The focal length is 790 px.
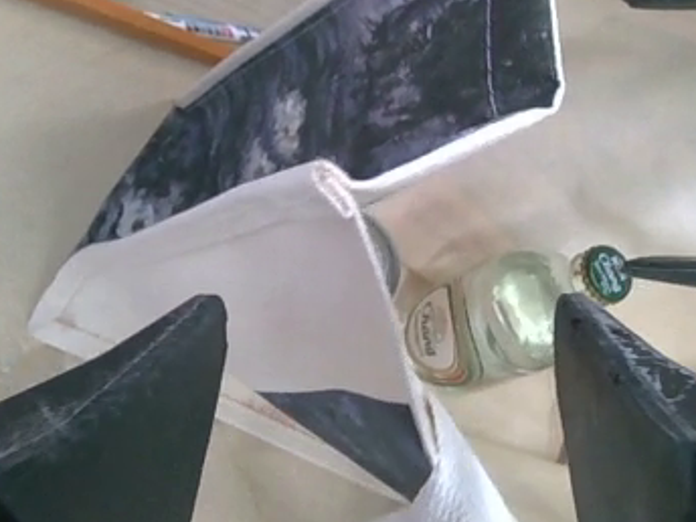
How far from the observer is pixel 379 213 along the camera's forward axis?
488 millimetres

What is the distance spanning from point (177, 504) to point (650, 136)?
30.7 cm

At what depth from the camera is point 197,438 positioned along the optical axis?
0.135m

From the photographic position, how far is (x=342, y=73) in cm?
29.6

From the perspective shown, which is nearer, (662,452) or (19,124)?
(662,452)

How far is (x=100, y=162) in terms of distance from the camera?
1.472ft

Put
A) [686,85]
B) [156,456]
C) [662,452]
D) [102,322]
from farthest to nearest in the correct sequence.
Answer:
[102,322] > [686,85] > [156,456] > [662,452]

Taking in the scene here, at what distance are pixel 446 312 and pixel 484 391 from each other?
0.303 ft

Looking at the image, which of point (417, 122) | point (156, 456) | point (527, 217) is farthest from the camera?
point (527, 217)

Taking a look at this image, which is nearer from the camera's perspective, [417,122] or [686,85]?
[417,122]

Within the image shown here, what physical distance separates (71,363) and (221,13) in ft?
0.781

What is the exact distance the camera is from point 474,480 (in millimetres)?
189

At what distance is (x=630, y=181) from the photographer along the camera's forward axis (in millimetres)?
390

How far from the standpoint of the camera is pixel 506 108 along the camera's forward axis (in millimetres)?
210

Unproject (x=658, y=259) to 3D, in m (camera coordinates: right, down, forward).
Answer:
(0.097, 0.000, 0.238)

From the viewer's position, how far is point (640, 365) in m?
0.104

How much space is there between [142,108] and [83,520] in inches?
15.92

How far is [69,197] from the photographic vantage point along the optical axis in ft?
1.432

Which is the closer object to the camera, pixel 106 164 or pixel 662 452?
pixel 662 452

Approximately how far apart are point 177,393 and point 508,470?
0.398 m

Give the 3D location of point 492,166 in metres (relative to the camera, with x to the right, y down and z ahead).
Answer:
(0.079, -0.051, 0.423)

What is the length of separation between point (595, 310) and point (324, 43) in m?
0.210

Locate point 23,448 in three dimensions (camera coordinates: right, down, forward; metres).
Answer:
(-0.032, 0.018, 0.083)
